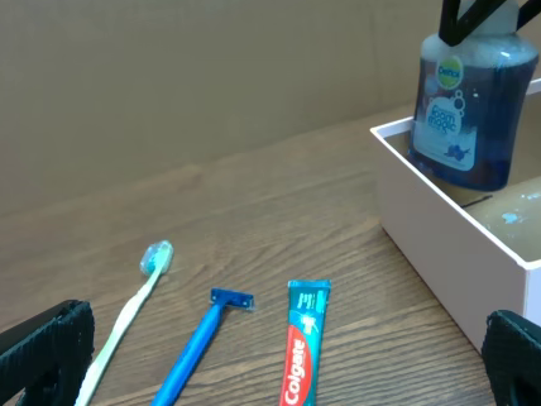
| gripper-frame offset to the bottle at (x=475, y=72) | right: 11.8 centimeters, up: 2.0 centimeters, forward: 18.9 centimeters |
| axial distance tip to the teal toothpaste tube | 18.7 centimeters |
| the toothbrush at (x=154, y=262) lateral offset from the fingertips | left: 13.3 centimeters |
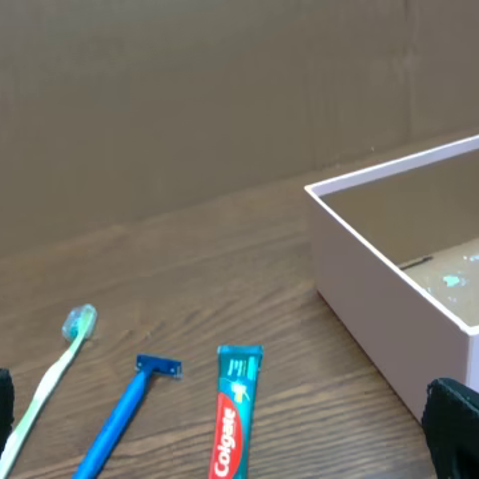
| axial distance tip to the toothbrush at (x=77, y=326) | 26.1 centimeters |
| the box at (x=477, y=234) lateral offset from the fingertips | right: 24.4 centimeters |
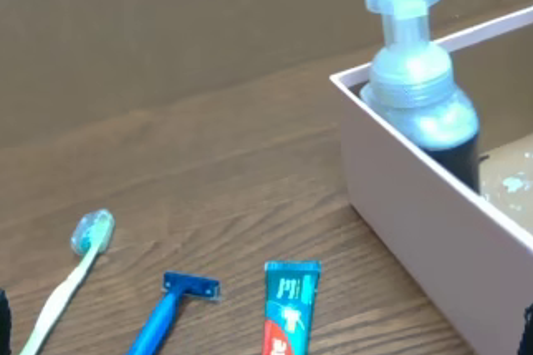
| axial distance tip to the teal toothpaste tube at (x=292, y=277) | 18.7 centimeters |
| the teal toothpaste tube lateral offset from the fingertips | right: 1.8 centimeters |
